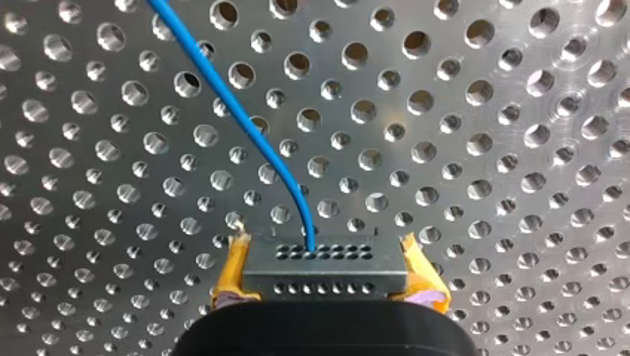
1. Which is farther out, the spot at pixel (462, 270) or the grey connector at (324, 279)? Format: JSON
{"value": "spot at pixel (462, 270)"}
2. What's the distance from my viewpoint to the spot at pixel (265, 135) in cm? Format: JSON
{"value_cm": 17.0}
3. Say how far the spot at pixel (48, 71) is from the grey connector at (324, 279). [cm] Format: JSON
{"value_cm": 12.7}
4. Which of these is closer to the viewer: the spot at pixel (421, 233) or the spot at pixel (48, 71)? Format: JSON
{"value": "spot at pixel (48, 71)"}
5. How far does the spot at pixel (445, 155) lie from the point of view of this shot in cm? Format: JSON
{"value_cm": 17.0}
